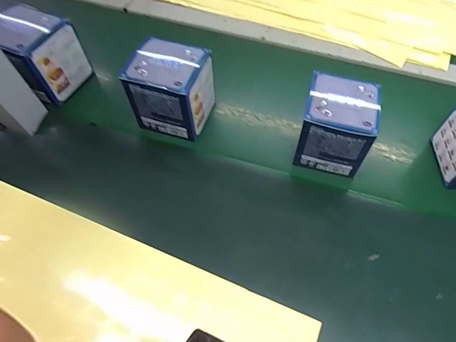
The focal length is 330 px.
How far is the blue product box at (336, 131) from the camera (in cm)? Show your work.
Endpoints: (351, 79), (329, 173)
Actual size ≈ 11.8 cm
Apparent size = √((351 − 329)² + (173 − 79)²) = 97 px
Distance = focal length × actual size / apparent size = 330 × 11.8 / 97 = 40.1 cm
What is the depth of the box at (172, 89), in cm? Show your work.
Endpoints: (167, 40), (167, 134)
Actual size ≈ 12.2 cm
Apparent size = 134 − 40 = 94 px
Distance = focal length × actual size / apparent size = 330 × 12.2 / 94 = 42.8 cm
